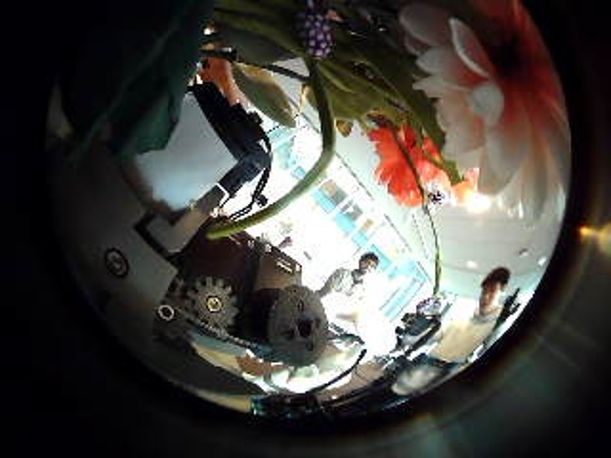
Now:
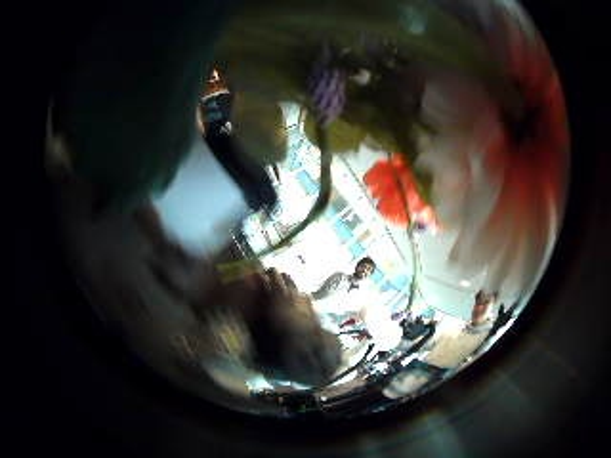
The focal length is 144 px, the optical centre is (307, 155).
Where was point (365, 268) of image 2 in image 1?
[369, 264]
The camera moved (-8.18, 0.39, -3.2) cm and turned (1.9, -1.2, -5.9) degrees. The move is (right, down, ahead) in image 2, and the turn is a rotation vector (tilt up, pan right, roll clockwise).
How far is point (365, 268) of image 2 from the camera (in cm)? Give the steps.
In image 1: (369, 264)
Lens distortion: too large to triangulate
Estimated depth: about 97.4 cm
